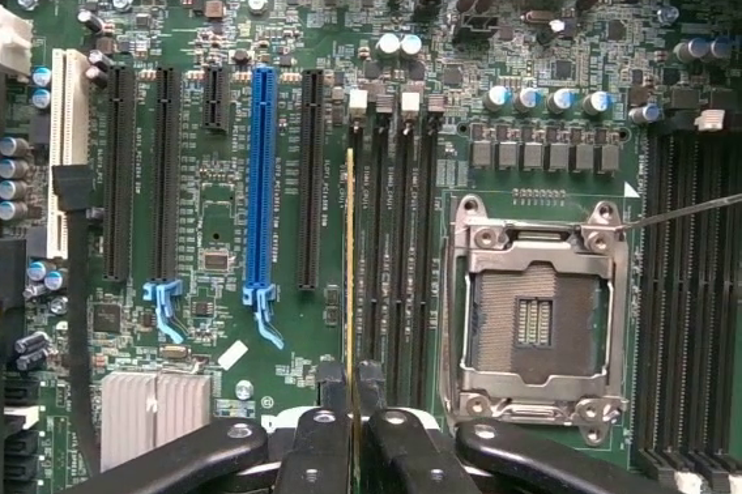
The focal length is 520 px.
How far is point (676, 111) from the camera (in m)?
0.211
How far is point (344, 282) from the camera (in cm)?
21.7
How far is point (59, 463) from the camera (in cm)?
22.8
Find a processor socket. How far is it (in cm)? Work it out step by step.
Position in the image: (534, 324)
Edges: (530, 423), (542, 222)
Size in the image = sqrt((542 - 530)^2 + (423 - 222)^2) = 201 px
Actual size: about 8.4 cm
Depth = focal length * actual size / size in the image = 520 * 8.4 / 201 = 21.7 cm
